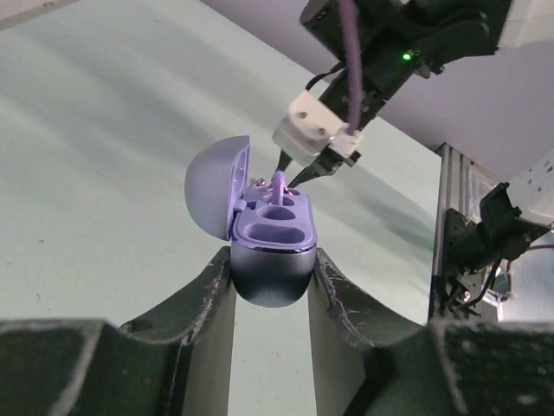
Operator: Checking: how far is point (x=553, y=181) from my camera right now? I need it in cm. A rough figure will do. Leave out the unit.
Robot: 46
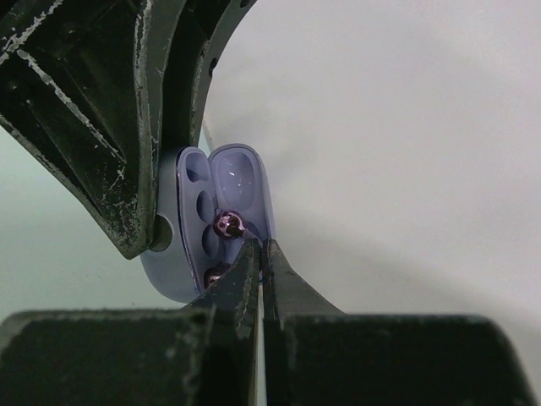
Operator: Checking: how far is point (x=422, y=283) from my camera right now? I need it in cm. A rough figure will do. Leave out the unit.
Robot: 54
